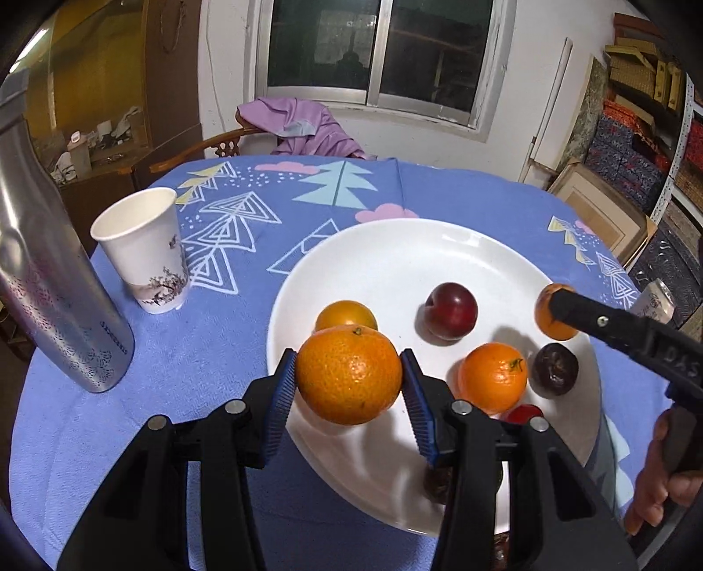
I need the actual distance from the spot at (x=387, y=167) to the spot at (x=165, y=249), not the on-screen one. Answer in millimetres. roughly 348 mm
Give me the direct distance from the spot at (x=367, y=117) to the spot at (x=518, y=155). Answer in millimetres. roughly 830 mm
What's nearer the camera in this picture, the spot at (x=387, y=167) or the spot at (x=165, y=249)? the spot at (x=165, y=249)
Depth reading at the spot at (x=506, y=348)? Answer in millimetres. roughly 140 mm
